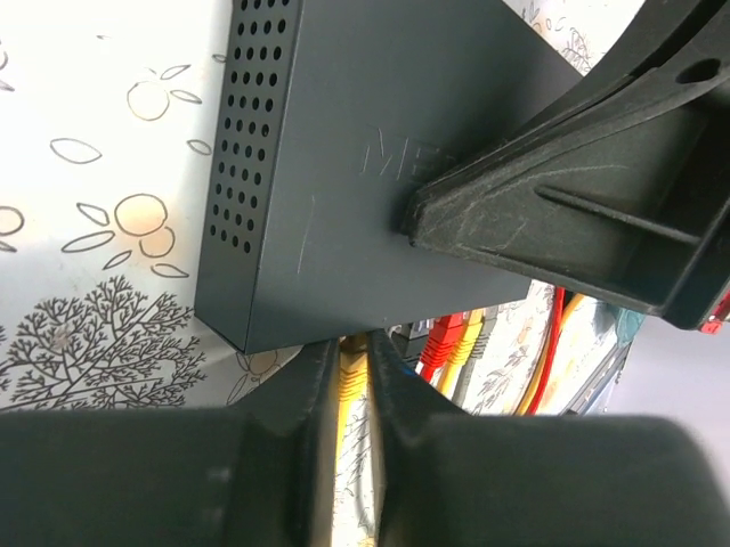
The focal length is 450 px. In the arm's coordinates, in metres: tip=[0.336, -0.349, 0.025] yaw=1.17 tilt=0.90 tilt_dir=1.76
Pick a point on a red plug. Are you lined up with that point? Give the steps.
Red plug: pixel (445, 335)
Going straight down, the gripper lands at: (351, 331)
Offset right in the image ≈ 0.049 m
Offset up in the image ≈ -0.021 m
Image right, in the arm's axes = (cos(yaw), sin(yaw)) = (cos(1.17), sin(1.17)) = (0.390, 0.921)
Image up, in the arm's axes = (-sin(yaw), cos(yaw)) = (-0.921, 0.390)
Move = offset right × image right + offset up × image up = 0.049 × (0.390, 0.921) + (-0.021) × (-0.921, 0.390) = (0.038, 0.037) m
Target = tip + move = (0.336, -0.349) + (0.038, 0.037) = (0.374, -0.312) m
Distance to move = √(0.038² + 0.037²) = 0.053 m
Lined up (within 0.02 m)? 0.053 ≥ 0.02, so no
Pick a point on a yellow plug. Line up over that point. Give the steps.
Yellow plug: pixel (472, 327)
Going straight down, the gripper lands at: (351, 331)
Offset right in the image ≈ 0.071 m
Offset up in the image ≈ -0.025 m
Image right, in the arm's axes = (cos(yaw), sin(yaw)) = (cos(1.17), sin(1.17)) = (0.390, 0.921)
Image up, in the arm's axes = (-sin(yaw), cos(yaw)) = (-0.921, 0.390)
Move = offset right × image right + offset up × image up = 0.071 × (0.390, 0.921) + (-0.025) × (-0.921, 0.390) = (0.051, 0.056) m
Target = tip + move = (0.336, -0.349) + (0.051, 0.056) = (0.387, -0.293) m
Distance to move = √(0.051² + 0.056²) = 0.076 m
Lined up to begin with (within 0.02 m)? 0.076 ≥ 0.02, so no
